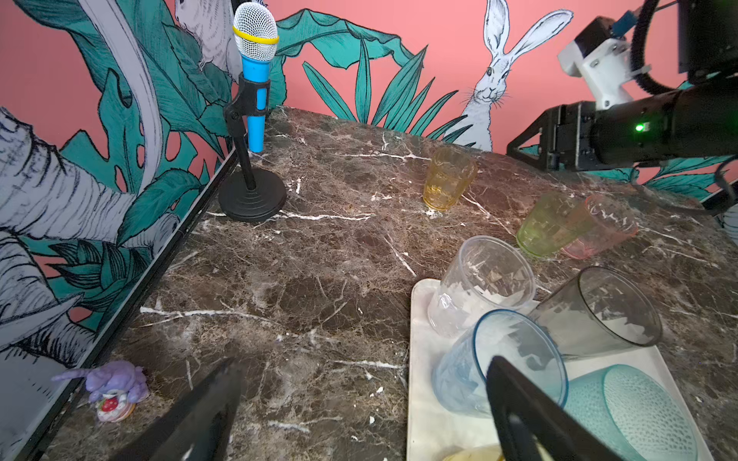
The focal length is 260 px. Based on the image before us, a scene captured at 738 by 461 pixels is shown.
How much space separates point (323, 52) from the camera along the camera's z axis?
1.881 feet

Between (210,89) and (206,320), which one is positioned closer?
(206,320)

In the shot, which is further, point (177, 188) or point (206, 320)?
point (177, 188)

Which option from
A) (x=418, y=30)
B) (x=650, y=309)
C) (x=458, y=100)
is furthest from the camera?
(x=458, y=100)

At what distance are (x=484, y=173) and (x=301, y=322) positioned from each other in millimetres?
507

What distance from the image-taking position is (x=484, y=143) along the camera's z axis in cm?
67.1

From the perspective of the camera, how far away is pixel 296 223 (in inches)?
17.93

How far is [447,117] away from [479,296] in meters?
0.496

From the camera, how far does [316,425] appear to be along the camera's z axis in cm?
29.5

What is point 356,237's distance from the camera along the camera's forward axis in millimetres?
455

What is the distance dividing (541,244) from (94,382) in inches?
24.00

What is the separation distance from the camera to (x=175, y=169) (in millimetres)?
439

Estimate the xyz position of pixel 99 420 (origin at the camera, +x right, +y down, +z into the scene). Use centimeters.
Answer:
(-27.5, 19.5, 27.3)

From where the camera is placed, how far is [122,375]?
25.8cm

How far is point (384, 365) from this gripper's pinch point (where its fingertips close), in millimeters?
278

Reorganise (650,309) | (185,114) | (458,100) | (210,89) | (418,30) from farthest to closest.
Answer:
(458,100), (418,30), (210,89), (185,114), (650,309)

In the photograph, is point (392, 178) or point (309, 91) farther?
point (309, 91)

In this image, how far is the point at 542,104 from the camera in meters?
0.587

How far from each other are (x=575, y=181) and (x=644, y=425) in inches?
22.04

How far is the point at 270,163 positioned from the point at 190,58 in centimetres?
19.9

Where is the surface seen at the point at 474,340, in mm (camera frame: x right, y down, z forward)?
(100, 98, 230)

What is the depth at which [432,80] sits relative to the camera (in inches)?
22.92

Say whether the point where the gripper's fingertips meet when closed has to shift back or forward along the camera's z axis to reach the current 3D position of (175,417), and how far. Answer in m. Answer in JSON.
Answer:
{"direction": "back", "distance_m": 0.027}

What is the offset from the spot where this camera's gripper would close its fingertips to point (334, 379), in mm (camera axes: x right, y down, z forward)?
(-33, 132, 230)

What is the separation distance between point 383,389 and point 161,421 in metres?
0.308

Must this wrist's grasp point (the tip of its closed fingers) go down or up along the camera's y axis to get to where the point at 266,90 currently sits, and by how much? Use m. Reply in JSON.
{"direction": "up", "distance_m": 0.222}

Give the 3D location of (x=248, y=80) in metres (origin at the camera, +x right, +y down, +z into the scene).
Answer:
(-0.146, -0.174, 0.339)
